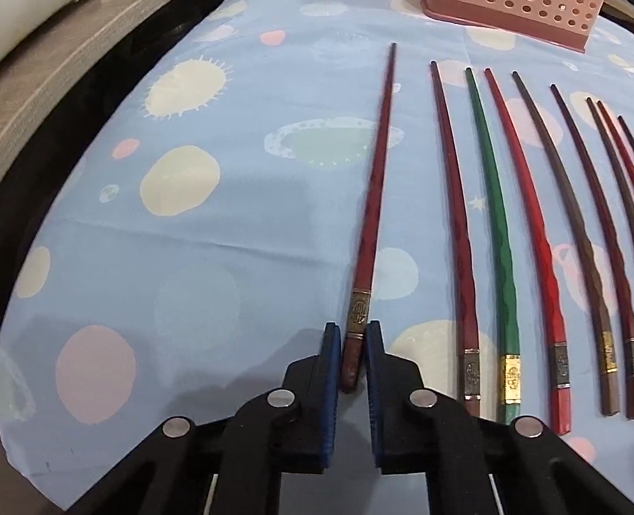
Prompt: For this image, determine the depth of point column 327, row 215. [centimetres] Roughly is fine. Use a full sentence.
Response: Measured from the camera, point column 327, row 215 is 16 cm away.

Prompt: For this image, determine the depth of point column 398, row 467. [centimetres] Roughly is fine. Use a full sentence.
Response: Measured from the camera, point column 398, row 467 is 6 cm away.

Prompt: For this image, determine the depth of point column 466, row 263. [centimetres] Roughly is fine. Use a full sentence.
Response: Measured from the camera, point column 466, row 263 is 14 cm away.

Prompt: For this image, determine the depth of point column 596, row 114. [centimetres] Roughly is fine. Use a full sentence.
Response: Measured from the camera, point column 596, row 114 is 18 cm away.

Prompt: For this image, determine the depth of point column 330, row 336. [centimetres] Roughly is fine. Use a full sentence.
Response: Measured from the camera, point column 330, row 336 is 11 cm away.

